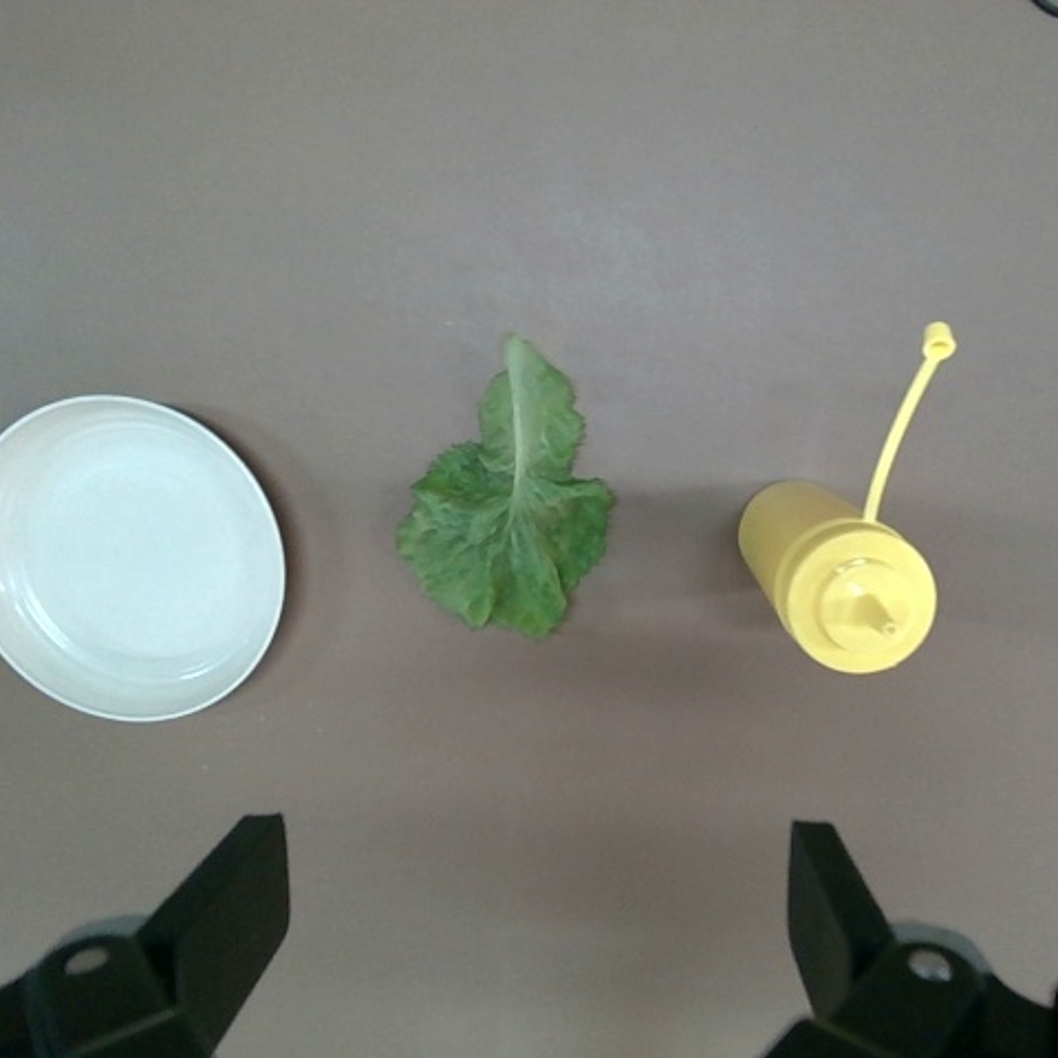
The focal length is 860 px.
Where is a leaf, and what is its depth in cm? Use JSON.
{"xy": [501, 534], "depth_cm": 50.1}
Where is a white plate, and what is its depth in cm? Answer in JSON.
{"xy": [120, 538], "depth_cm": 51.9}
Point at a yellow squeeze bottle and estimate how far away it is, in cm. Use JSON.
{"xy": [849, 589], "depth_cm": 34.2}
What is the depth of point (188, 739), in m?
0.549
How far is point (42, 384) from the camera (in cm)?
51.0
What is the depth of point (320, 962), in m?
0.575
